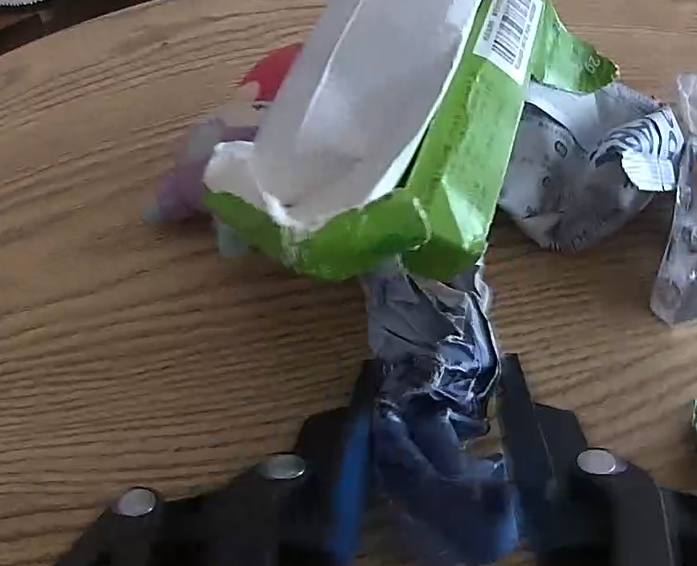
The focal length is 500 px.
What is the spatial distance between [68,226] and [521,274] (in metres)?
0.171

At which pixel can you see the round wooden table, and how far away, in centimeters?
(30,332), 15.1 centimeters

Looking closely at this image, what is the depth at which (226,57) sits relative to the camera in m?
0.226

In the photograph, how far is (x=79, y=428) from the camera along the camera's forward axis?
133mm

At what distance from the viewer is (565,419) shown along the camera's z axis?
0.297ft

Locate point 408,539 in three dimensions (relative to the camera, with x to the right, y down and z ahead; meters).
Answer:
(0.012, 0.060, 0.104)

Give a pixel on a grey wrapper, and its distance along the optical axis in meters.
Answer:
(578,179), 0.132 meters

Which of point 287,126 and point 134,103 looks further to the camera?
point 134,103

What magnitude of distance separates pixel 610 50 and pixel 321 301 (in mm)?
214

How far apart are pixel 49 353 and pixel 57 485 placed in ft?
0.149

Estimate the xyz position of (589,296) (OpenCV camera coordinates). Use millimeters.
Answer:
(77, 5, 145)

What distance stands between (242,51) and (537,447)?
0.226 meters

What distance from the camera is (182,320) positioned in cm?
15.0

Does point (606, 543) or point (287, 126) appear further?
point (287, 126)

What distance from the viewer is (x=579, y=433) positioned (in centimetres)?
8.5

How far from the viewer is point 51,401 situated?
0.449 ft

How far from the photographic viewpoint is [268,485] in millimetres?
77

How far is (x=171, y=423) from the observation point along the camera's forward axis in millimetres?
133

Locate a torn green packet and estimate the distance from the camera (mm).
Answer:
[433,160], 107 mm
